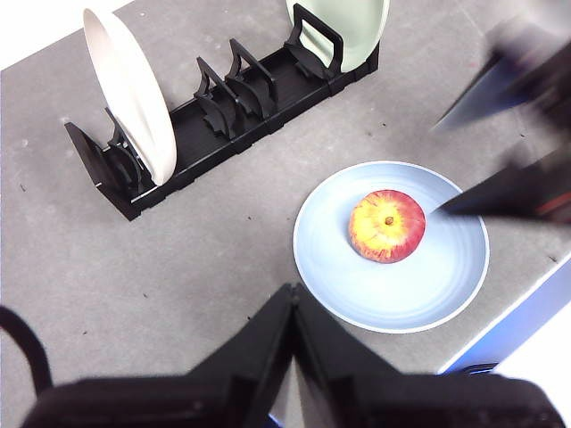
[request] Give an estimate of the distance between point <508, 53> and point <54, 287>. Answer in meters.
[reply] They're about 0.505 m apart.
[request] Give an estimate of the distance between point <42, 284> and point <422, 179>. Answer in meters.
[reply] They're about 0.462 m apart.
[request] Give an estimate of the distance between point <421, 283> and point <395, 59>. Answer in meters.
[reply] They're about 0.337 m apart.
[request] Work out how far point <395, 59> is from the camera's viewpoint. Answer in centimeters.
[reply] Around 58.2 cm.
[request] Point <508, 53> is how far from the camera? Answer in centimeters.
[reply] Roughly 24.8 cm.
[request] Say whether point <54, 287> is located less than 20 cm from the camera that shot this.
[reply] no
